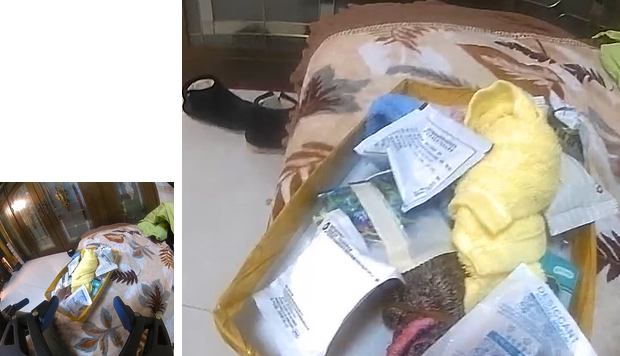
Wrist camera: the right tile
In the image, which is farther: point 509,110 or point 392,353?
point 509,110

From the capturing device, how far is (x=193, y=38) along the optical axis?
3.659 ft

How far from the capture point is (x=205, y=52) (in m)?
1.14

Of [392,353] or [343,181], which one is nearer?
[392,353]

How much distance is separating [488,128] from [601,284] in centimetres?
15.5

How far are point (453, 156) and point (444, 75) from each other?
10.11 inches

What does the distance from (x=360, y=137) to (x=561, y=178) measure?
0.15m

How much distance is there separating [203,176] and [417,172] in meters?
0.79

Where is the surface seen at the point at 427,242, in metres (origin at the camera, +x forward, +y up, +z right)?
(0.224, -0.036, 0.015)

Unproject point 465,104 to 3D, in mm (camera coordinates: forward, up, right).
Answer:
(381, 71, 63)

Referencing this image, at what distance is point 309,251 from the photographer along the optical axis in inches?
8.73

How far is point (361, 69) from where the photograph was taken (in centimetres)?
47.0

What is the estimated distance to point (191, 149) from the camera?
951 millimetres

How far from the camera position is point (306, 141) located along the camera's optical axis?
37.1 cm

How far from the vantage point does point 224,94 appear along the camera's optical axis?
995 millimetres

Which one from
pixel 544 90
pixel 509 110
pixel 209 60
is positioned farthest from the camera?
pixel 209 60

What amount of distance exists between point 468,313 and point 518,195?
0.07m

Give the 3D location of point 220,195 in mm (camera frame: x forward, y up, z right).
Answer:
(846, -32, -402)

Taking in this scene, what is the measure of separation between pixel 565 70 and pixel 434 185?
1.476 ft

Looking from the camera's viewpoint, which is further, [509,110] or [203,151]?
[203,151]

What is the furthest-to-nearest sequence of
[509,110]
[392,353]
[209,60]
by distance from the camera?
1. [209,60]
2. [509,110]
3. [392,353]

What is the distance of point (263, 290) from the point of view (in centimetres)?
21.2

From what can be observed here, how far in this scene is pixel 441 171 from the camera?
0.25m
